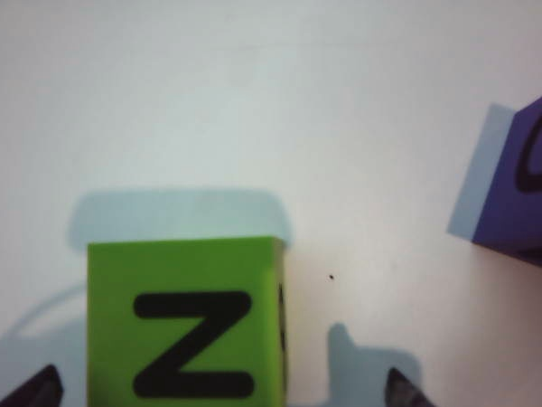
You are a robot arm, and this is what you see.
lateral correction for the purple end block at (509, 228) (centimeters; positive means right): 8.5
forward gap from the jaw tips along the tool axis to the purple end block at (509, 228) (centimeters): 4.5
